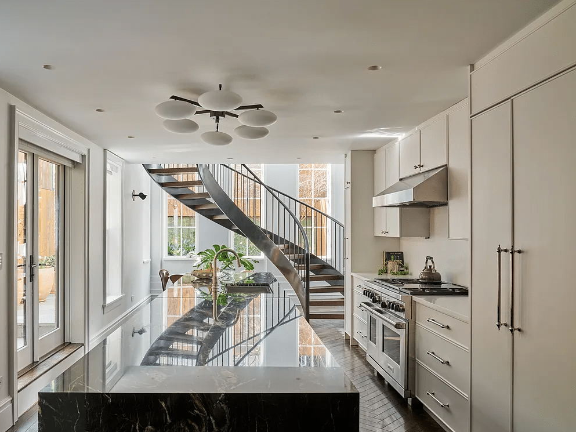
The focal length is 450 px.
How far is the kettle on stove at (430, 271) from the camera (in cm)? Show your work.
Edge pixels: (430, 256), (430, 283)
Physical size ≈ 24.7 cm
Size in the image = 283 - 256 = 27 px
Depth = focal length × physical size / size in the image = 450 × 24.7 / 27 = 411.7 cm
